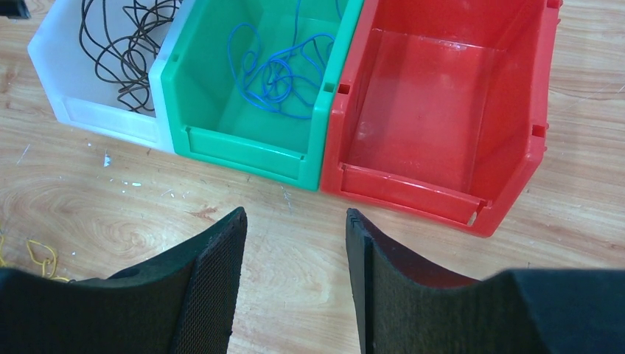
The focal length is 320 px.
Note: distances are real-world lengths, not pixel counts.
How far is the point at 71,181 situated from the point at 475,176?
1.166 ft

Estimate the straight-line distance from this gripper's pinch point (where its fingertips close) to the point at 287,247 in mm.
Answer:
111

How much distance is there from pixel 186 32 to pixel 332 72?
4.39 inches

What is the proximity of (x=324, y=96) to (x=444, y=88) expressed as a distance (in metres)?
0.132

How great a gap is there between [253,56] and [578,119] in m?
0.283

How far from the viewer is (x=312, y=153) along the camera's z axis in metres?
0.215

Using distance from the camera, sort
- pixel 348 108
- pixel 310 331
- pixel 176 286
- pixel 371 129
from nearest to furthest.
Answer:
pixel 176 286, pixel 348 108, pixel 310 331, pixel 371 129

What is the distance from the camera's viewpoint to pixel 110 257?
0.885 feet

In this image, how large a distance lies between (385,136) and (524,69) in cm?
10.4

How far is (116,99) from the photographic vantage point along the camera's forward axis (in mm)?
305

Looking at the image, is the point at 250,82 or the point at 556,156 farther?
the point at 250,82

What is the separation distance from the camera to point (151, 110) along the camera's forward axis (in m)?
0.302

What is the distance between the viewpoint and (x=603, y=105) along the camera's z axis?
0.252 meters

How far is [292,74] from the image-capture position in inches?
11.54

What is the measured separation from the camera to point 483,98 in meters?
0.264

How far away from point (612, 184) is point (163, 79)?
0.337 metres

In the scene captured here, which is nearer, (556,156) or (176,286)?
(176,286)

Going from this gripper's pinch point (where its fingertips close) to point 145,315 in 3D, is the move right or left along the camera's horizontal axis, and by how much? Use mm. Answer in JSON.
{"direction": "left", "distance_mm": 23}

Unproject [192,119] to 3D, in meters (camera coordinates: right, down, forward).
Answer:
(-0.091, -0.043, 0.248)

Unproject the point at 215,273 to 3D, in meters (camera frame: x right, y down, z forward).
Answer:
(-0.028, 0.029, 0.093)

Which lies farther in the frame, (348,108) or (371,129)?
(371,129)

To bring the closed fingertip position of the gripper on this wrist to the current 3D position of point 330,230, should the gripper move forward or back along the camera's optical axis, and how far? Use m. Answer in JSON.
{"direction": "forward", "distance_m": 0.103}

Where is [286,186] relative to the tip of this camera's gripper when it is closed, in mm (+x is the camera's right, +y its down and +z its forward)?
(-14, -10, 118)

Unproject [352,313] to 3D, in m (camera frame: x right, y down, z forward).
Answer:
(0.032, 0.102, 0.233)

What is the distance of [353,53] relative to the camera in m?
0.203

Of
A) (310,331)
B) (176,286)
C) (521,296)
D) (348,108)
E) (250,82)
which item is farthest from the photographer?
(250,82)

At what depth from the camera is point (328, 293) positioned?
23.9 centimetres
